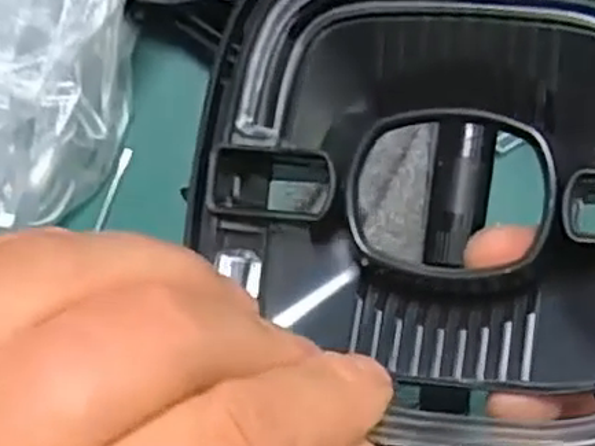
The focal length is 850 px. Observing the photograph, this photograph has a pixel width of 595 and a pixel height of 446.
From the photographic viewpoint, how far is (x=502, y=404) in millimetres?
185

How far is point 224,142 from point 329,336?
2.01 inches

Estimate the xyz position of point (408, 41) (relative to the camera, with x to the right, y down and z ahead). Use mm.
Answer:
(26, -42, 198)

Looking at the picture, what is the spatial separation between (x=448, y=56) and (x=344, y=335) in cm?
6.8

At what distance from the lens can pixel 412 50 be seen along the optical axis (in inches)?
7.77

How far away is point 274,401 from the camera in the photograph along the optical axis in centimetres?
15.1

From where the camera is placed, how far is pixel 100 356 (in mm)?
144

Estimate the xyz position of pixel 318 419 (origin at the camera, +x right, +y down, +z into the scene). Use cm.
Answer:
(0.4, 3.6, 15.6)

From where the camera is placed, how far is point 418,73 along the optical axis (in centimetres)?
19.8

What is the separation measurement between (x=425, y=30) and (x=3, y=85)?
0.323m

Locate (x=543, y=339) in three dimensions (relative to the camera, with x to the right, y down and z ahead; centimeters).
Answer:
(5.5, 2.6, 18.5)

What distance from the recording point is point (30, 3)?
0.483 meters

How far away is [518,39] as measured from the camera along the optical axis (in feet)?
0.619

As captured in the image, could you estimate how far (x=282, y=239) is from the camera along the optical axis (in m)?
0.205

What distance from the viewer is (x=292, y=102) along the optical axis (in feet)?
0.670
